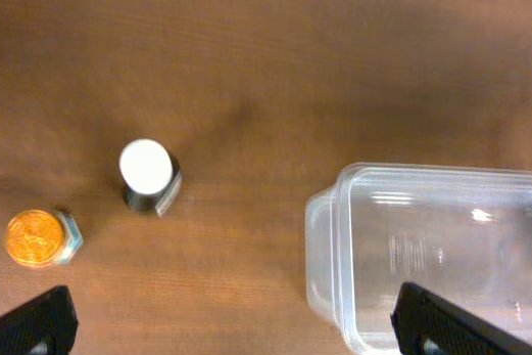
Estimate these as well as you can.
**Question:** The white cap at (145, 160) is fixed in place; which horizontal direction should the gold-lidded jar be shifted to reach it?
**Answer:** Right.

**Question:** Would a finger opening of 25 mm be too small for the gold-lidded jar?
**Answer:** Yes.

**Question:** Estimate the width of the white cap at (145, 160): is it below 57 mm?
**Answer:** Yes.

**Question:** Toward the white cap at (145, 160) in the image: is the gold-lidded jar moved up or down?
**Answer:** Up.

